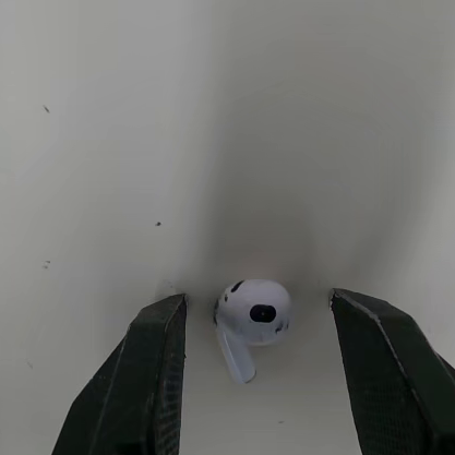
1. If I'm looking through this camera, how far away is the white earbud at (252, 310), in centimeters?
9.8
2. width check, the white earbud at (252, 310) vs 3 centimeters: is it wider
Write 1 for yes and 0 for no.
0
